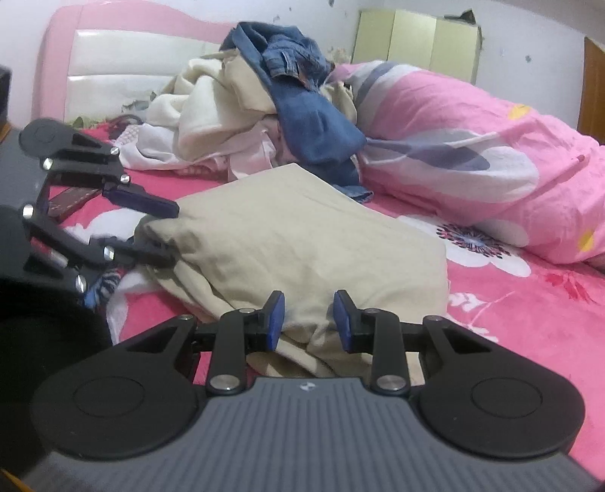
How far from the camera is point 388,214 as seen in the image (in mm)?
485

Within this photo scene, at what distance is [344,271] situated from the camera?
0.575ft

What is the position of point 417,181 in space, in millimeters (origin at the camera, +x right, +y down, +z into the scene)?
(201, -105, 480)

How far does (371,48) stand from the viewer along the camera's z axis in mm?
2417

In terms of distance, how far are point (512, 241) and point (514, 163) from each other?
14.3 centimetres

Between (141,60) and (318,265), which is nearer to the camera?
(318,265)

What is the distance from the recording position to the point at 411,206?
0.54 meters

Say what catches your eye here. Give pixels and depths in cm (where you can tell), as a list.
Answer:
- folded beige garment [302, 242]
- pink floral bed [529, 321]: 23.5 cm

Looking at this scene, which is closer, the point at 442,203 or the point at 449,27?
the point at 442,203

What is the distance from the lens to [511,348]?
0.632 ft

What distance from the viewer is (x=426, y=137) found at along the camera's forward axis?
46.2cm

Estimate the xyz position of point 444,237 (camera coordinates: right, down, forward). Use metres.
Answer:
(0.229, -0.003, 0.432)

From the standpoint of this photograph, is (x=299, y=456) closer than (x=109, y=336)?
Yes

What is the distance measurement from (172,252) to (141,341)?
11.8 cm

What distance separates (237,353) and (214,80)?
0.53 m

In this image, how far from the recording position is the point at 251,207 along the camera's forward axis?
228 mm

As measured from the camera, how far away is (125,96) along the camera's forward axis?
886mm
